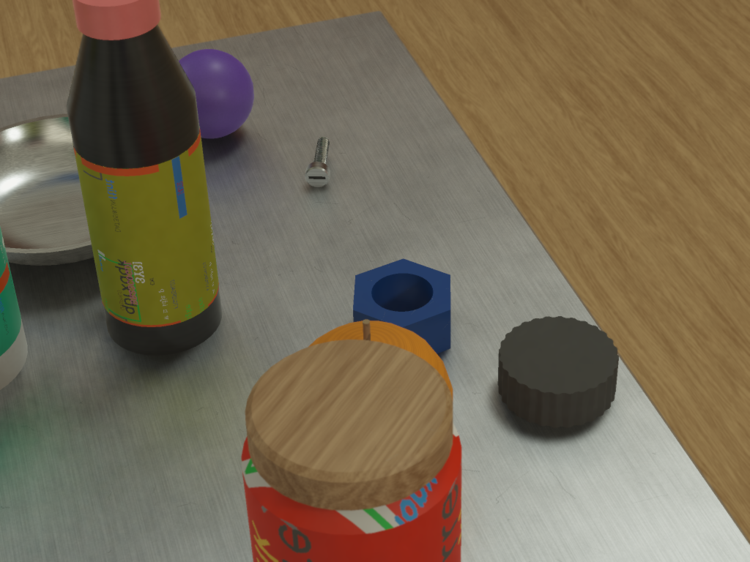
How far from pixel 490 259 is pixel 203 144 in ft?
0.541

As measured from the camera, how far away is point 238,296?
0.625 metres

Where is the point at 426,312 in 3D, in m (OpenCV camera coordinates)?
(0.020, 0.012, 0.580)

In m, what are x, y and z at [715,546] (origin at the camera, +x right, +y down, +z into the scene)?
(0.117, 0.091, 0.508)

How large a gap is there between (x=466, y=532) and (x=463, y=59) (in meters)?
1.856

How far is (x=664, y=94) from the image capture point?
2218mm

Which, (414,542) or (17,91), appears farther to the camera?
(17,91)

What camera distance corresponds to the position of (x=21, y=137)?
2.275 ft

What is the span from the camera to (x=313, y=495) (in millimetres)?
410

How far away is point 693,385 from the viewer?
67.28 inches

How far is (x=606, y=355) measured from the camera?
1.843 feet

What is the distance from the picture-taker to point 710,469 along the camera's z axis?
160.2 cm

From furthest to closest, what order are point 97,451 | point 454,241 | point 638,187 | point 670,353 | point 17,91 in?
point 638,187 > point 670,353 > point 17,91 > point 454,241 > point 97,451

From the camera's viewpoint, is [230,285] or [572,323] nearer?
[572,323]

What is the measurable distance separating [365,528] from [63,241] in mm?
287

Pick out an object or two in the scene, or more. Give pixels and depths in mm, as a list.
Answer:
- ball (219, 91): 695 mm
- nut (406, 295): 607 mm

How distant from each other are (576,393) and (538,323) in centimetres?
4.2

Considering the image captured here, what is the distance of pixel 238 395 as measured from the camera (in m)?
0.576
